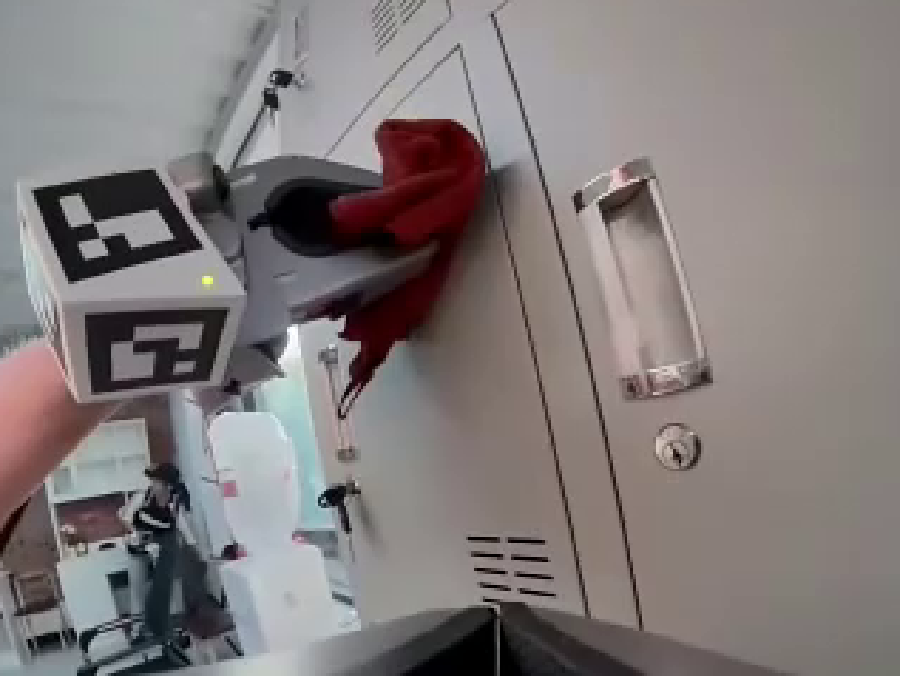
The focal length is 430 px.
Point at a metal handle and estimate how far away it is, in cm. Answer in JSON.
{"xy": [631, 279], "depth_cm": 18.6}
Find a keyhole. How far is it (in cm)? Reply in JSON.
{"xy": [674, 450], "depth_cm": 18.1}
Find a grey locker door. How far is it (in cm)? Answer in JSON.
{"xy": [438, 430], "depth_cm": 28.5}
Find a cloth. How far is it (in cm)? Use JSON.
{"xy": [421, 188], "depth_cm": 19.8}
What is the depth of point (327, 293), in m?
0.194
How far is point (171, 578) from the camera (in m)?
1.397
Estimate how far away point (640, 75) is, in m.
0.168
